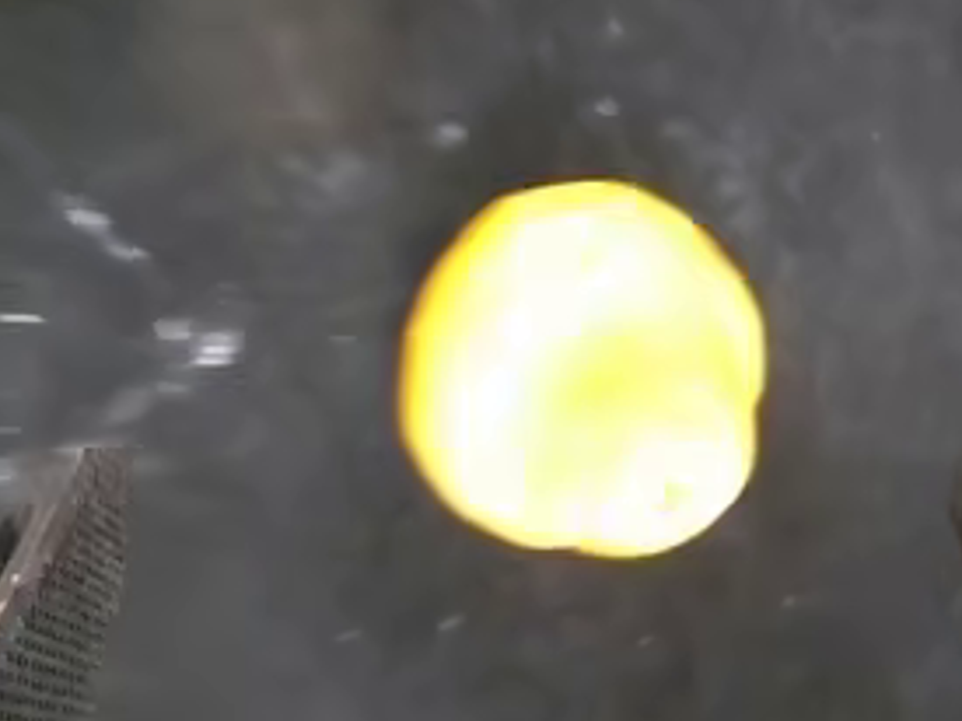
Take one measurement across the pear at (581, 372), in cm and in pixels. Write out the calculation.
Actual span ≈ 7.1 cm
Opposite edges: (563, 550), (601, 181)
Span in the image = √((601 − 563)² + (550 − 181)²) = 371 px
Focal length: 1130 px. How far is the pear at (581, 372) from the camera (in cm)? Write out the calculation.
Depth = focal length × actual span ÷ span in the image = 1130 × 7.1 ÷ 371 = 21.6 cm
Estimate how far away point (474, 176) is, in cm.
24.5
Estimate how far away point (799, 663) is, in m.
0.301
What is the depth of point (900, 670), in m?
0.311
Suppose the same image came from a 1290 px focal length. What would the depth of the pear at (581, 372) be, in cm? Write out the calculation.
Depth = focal length × actual span ÷ span in the image = 1290 × 7.1 ÷ 371 = 24.7 cm
